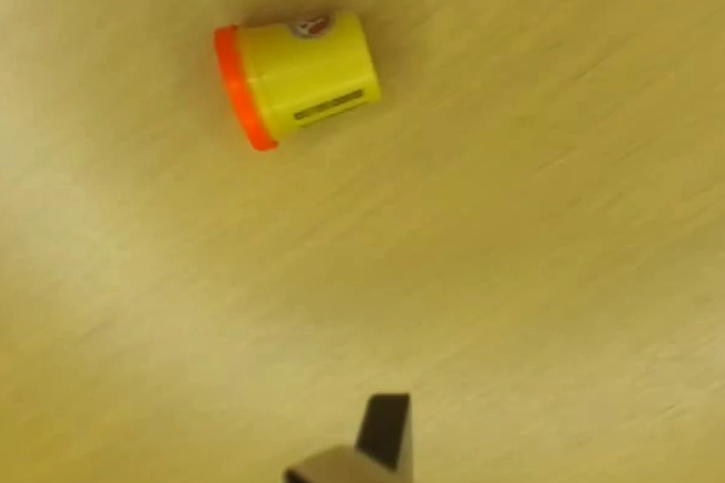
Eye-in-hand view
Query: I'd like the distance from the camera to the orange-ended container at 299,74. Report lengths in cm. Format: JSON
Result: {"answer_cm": 34.3}
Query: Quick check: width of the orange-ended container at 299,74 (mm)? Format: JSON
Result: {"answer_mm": 39}
